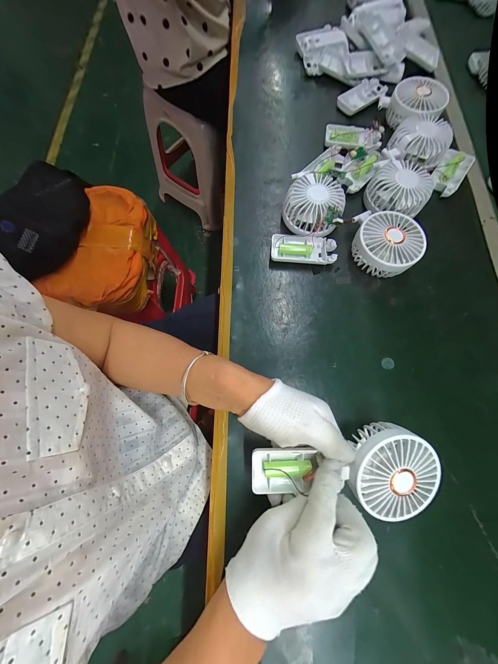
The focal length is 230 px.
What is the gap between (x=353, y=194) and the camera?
0.373 metres

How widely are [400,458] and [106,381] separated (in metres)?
0.333

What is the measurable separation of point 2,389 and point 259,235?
0.337m

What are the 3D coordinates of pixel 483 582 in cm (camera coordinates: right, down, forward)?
(24.7, 26.3, 24.0)

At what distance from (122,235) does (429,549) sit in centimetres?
71.1

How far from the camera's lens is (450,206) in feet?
1.222

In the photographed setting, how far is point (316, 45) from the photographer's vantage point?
468mm

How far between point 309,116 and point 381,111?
13.3cm

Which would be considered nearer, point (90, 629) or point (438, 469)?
point (90, 629)

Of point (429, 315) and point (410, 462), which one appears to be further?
point (429, 315)

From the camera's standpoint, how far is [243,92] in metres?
0.475

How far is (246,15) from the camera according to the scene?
0.524 m

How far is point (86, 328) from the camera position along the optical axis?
0.271 m

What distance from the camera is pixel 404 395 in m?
0.291

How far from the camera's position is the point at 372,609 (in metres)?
0.236

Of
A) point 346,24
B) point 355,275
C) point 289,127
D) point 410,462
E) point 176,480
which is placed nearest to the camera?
point 410,462

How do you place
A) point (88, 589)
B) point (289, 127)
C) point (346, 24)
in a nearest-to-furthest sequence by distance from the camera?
1. point (88, 589)
2. point (289, 127)
3. point (346, 24)

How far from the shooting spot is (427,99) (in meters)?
0.376

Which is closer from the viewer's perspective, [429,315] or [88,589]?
[88,589]

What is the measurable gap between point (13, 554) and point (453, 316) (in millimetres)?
486

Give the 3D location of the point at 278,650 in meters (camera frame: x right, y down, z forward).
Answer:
(0.030, 0.317, 0.227)

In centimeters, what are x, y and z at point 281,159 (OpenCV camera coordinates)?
(5.7, -30.4, 40.2)

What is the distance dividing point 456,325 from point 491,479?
0.186 m
